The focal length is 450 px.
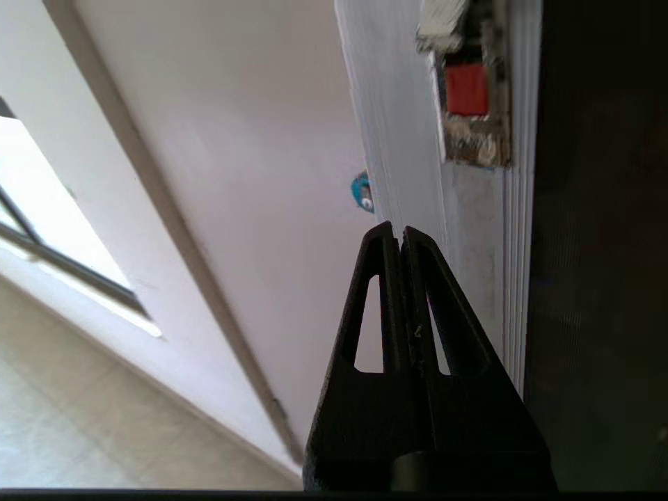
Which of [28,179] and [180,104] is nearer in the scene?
[180,104]

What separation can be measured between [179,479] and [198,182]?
49.98 inches

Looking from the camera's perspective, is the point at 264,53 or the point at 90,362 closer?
the point at 264,53

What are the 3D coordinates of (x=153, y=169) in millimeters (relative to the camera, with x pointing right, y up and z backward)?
(-326, 148, -848)

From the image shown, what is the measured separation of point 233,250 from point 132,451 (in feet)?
4.319

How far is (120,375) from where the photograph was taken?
207.4 cm

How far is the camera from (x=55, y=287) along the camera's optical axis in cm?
206.8

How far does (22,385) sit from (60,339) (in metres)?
0.272

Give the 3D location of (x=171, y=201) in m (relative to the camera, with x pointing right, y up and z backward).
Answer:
(-0.307, 0.094, -0.888)

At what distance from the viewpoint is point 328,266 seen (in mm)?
683

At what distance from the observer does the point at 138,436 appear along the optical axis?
1801 millimetres

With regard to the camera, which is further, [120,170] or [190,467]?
[190,467]

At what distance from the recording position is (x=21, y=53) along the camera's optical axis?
818mm

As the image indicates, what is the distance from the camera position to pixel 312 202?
614 millimetres

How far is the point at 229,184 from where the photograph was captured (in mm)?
718

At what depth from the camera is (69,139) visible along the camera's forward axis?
91.8 centimetres

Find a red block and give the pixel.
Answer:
(467, 90)

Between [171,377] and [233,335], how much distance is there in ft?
2.545
